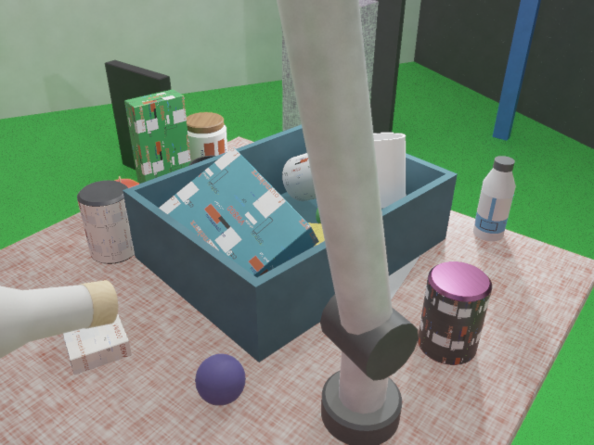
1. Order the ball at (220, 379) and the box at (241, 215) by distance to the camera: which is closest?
Comparing how far the ball at (220, 379) and the box at (241, 215) are from the camera, the nearer is the ball.
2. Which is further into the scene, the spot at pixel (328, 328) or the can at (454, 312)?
Between the can at (454, 312) and the spot at pixel (328, 328), the one that lies farther from the camera is the can at (454, 312).
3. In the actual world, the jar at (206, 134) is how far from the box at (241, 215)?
The distance from the jar at (206, 134) to the box at (241, 215) is 0.332 metres.
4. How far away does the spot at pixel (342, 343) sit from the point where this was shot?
The z-distance from the camera to the spot at pixel (342, 343) is 0.545 metres.
